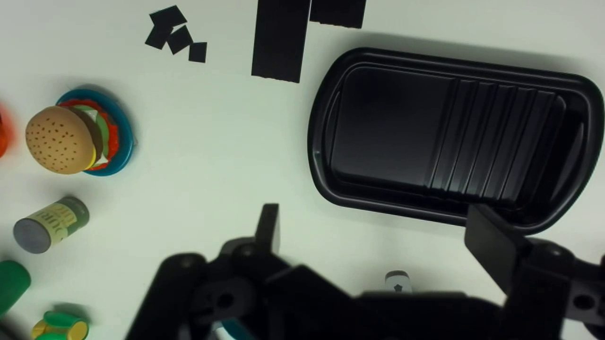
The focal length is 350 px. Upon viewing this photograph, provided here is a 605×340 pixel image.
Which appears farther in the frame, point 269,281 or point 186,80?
point 186,80

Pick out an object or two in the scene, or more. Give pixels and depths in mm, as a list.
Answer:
- black grill pan (392,127): 346 mm
- toy burger (61,140): 330 mm

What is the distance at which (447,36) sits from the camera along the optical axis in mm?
316

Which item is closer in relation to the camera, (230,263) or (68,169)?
(230,263)

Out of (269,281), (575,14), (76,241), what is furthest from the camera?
(76,241)

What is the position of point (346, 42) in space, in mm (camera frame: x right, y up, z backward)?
(40, 123, -329)

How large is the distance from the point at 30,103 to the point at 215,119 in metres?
0.22

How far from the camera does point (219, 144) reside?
0.38 m

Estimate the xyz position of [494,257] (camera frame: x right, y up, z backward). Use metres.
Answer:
(0.074, -0.034, -0.136)

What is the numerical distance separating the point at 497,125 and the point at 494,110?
1.5cm

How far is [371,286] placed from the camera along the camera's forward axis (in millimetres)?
410

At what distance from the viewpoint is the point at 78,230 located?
44.0 centimetres

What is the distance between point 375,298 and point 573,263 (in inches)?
2.65

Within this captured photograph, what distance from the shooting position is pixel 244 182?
38.8 centimetres

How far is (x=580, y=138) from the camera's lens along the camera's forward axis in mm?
307

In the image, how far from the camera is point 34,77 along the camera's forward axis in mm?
382

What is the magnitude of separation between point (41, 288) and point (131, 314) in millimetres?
131

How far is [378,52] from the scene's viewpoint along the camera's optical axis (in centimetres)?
30.5
